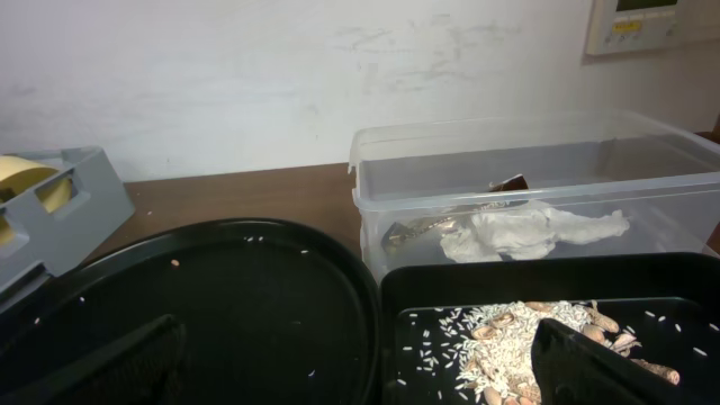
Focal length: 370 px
The point at (707, 185) has a depth from the camera of 27.3 centimetres.
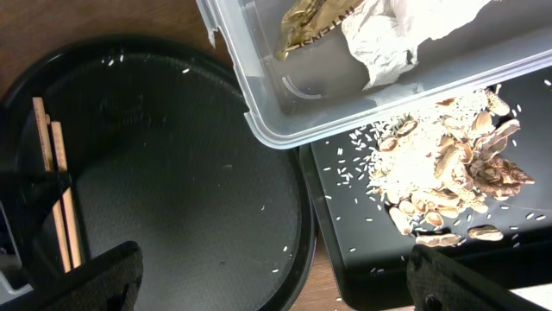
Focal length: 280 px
The point at (436, 123) has a depth from the camera of 25.0 centimetres.
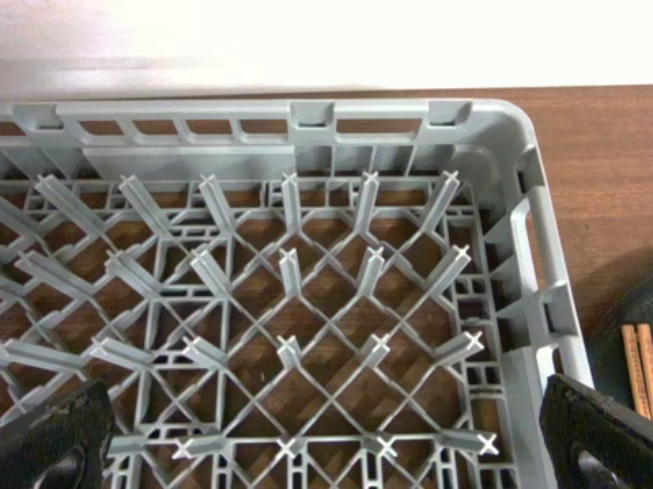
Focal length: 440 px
The point at (499, 333) has a depth from the camera of 33.3 centimetres.
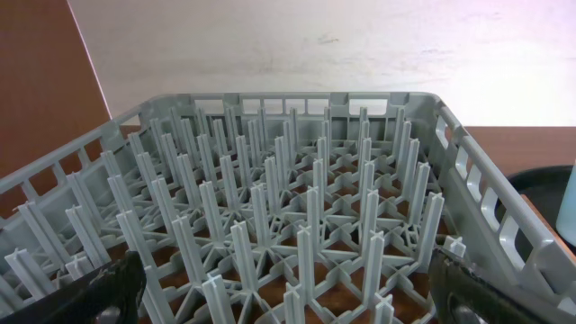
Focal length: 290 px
The point at (311, 201) has a depth from the camera of 27.9 centimetres.
